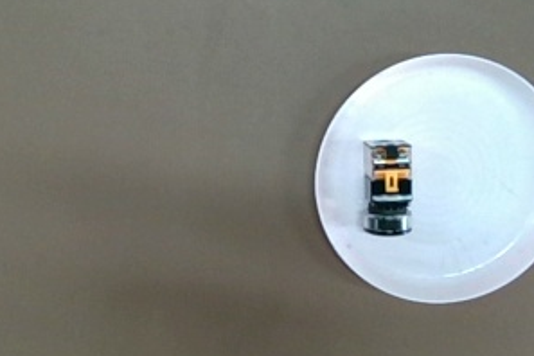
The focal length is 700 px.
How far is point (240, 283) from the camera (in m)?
0.546
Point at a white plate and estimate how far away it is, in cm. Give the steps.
Location: (480, 128)
Opposite edges: (387, 69), (497, 289)
Span in the image = √((497 − 387)² + (289 − 69)²) = 246 px
Physical span ≈ 18.7 cm
Distance = focal length × physical span ÷ span in the image = 700 × 18.7 ÷ 246 = 53.2 cm
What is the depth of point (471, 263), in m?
0.529
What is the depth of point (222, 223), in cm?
54.0
